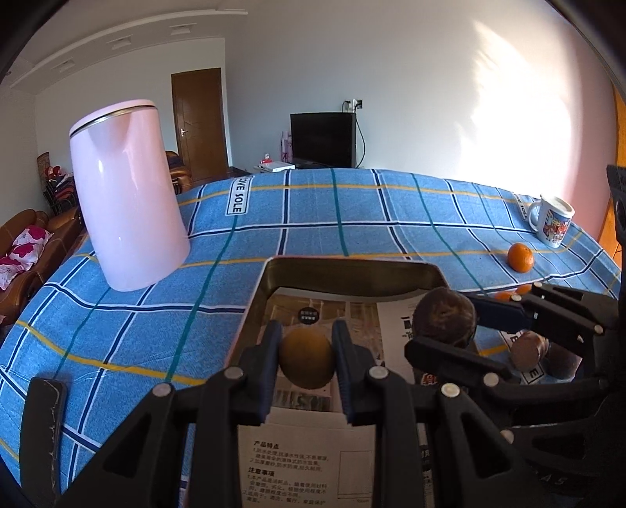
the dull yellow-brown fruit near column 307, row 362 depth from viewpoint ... 0.098 meters
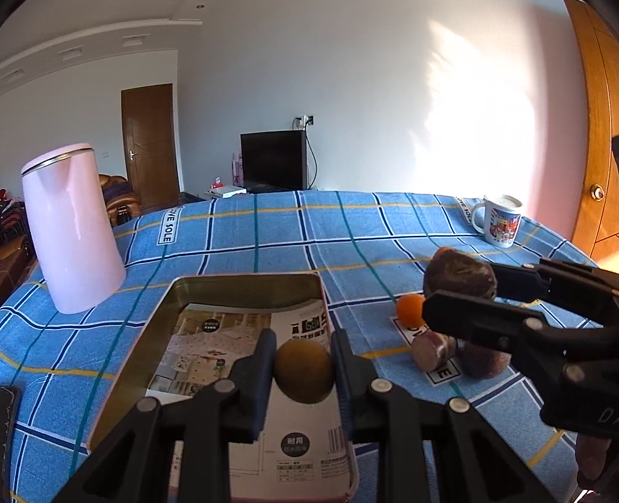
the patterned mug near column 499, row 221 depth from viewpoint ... 0.421 meters
